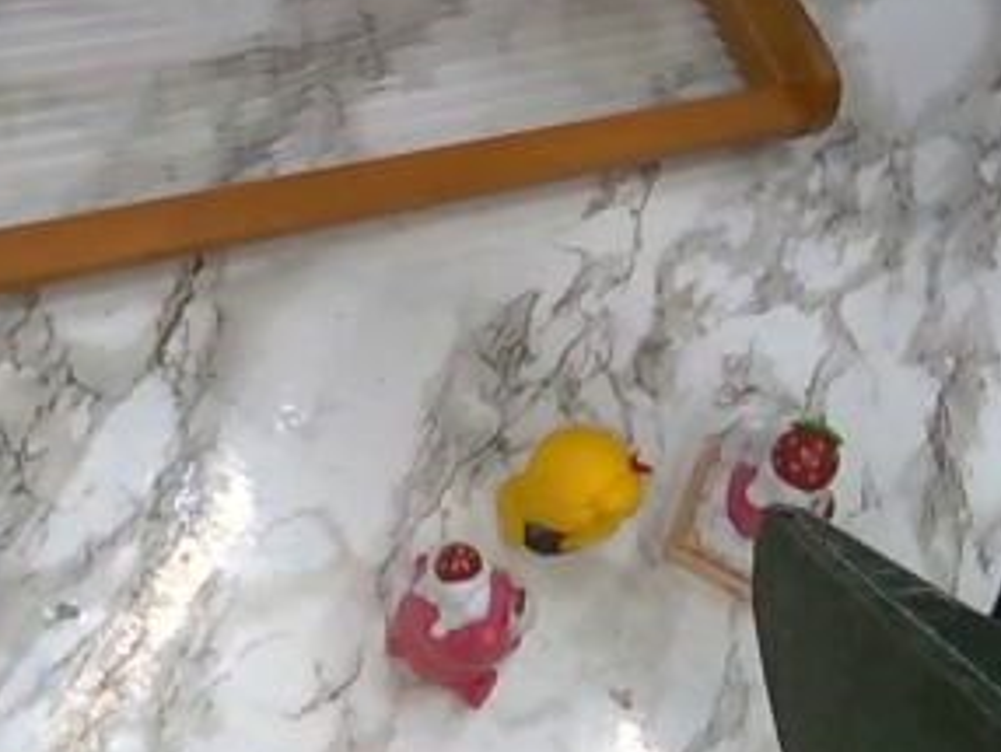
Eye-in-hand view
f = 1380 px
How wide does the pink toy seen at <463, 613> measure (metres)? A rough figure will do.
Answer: about 0.04 m
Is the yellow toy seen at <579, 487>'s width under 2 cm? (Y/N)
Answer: N
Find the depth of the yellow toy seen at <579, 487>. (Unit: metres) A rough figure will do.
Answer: about 0.43 m
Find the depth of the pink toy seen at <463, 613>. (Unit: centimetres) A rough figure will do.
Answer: about 40 cm
